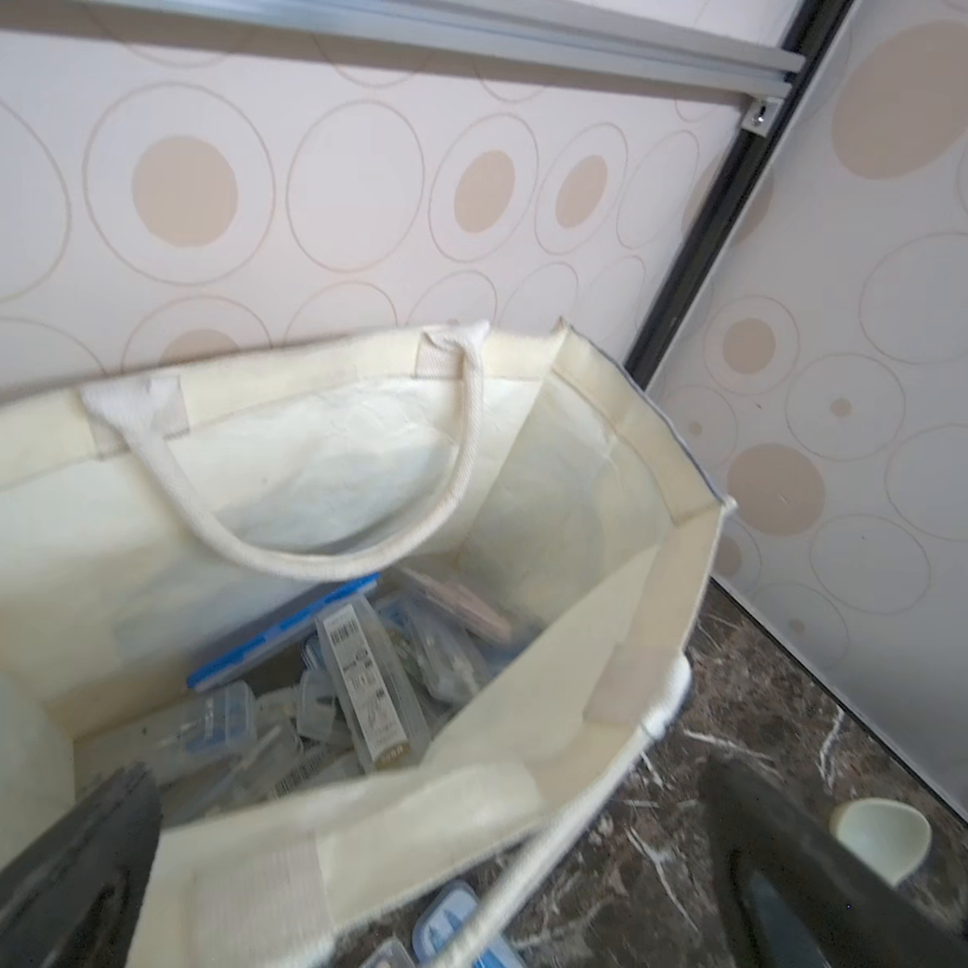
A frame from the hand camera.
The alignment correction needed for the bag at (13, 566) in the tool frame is 7 in to the left and 2 in down.
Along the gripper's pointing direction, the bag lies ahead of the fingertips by 5 in.
